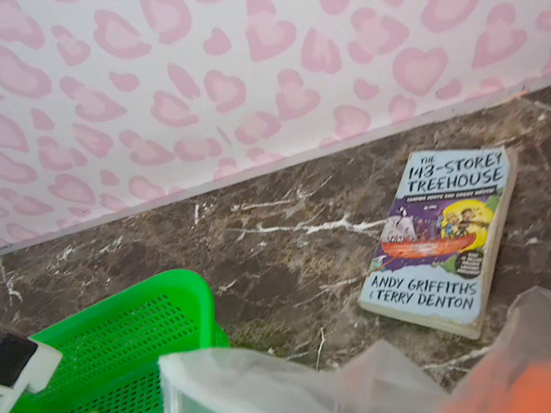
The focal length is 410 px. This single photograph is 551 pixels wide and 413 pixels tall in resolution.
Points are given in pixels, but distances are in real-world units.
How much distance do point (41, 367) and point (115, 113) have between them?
39.1cm

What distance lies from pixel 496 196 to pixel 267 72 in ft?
1.088

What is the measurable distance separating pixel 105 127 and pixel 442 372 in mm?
570

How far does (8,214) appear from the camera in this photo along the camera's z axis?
85.1 cm

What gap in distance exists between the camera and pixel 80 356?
0.539m

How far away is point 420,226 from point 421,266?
0.157 feet

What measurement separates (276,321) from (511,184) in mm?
305

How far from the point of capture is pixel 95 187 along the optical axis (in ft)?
2.540

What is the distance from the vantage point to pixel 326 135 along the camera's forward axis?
0.629 meters

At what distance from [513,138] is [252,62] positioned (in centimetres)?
34.6

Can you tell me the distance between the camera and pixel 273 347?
0.474m

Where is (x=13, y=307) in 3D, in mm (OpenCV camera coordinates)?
(-423, 159, 776)

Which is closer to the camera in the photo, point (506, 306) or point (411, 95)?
point (506, 306)

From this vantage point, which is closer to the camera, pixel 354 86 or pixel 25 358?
pixel 25 358

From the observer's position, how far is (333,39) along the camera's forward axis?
51.6 centimetres

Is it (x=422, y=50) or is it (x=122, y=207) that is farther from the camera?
(x=122, y=207)

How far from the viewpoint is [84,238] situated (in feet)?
2.605

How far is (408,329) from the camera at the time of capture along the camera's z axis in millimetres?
402

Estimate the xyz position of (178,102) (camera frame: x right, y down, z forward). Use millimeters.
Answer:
(-129, -138, 619)

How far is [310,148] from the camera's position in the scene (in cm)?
64.1

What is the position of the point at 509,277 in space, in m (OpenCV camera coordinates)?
(0.236, 0.067, 0.375)

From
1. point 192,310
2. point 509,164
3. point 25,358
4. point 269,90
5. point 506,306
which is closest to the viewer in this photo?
point 25,358

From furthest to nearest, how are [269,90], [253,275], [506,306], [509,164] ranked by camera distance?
[269,90], [253,275], [509,164], [506,306]
